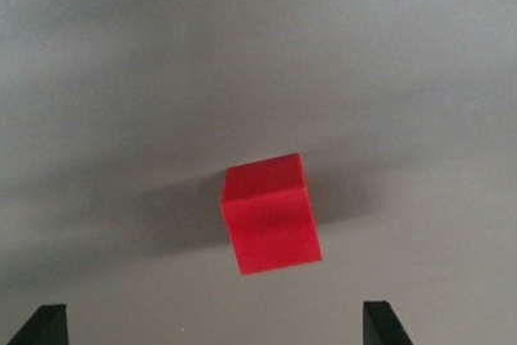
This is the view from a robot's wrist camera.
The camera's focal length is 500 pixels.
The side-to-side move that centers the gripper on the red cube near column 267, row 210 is 1.9 centimeters right.
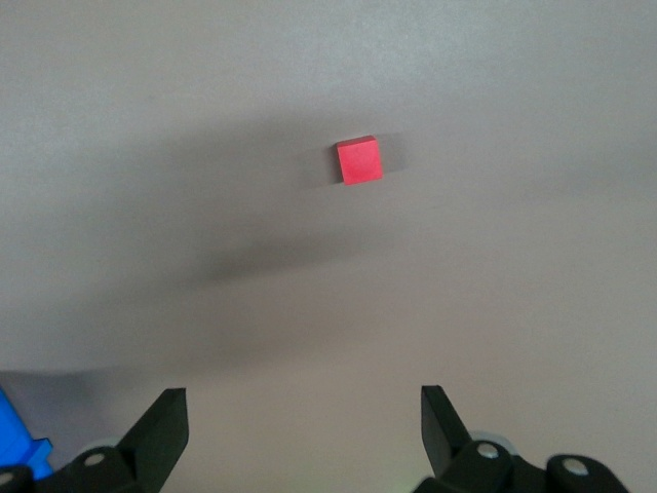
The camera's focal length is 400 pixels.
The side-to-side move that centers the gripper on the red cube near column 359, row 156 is 3.9 centimeters right.
